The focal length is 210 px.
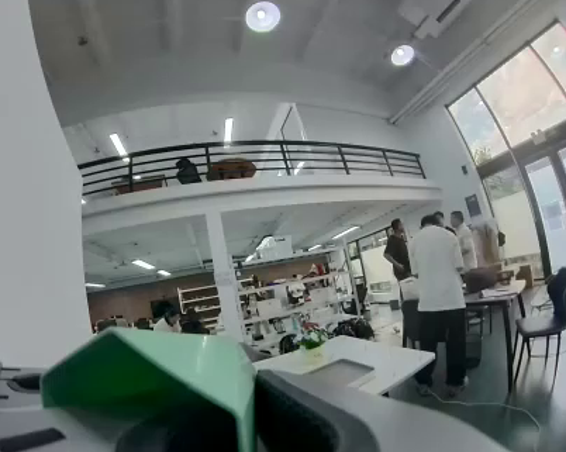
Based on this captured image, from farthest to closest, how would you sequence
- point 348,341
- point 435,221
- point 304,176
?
1. point 304,176
2. point 435,221
3. point 348,341

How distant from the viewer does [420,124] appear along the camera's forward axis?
4.931 m

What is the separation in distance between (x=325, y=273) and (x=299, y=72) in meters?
4.179

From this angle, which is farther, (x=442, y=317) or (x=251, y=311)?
(x=251, y=311)

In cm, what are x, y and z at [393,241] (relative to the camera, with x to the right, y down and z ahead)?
(171.1, 19.6, 319.8)

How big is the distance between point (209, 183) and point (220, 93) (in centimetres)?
221.2

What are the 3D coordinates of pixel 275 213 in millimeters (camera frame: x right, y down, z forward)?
(-152, -257, 4339)

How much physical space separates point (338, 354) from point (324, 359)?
96mm

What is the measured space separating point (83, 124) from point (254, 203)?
4795 mm

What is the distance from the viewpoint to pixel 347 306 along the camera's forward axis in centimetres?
438.8

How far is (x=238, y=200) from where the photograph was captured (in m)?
3.116

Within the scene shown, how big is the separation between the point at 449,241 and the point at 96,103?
18.169ft

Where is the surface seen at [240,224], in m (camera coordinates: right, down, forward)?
(-0.880, -0.042, 4.374)

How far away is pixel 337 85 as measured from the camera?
186.01 inches

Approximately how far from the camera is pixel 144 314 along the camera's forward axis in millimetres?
4954

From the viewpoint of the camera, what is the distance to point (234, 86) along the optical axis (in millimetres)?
3933

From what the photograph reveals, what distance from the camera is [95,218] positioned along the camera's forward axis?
2387mm

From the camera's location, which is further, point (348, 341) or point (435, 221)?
point (435, 221)

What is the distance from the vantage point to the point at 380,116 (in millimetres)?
5281

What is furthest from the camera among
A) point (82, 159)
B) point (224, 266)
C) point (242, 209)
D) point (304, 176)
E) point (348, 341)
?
point (82, 159)

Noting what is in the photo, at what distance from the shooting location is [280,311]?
2.861 meters

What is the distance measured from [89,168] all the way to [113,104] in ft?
4.387
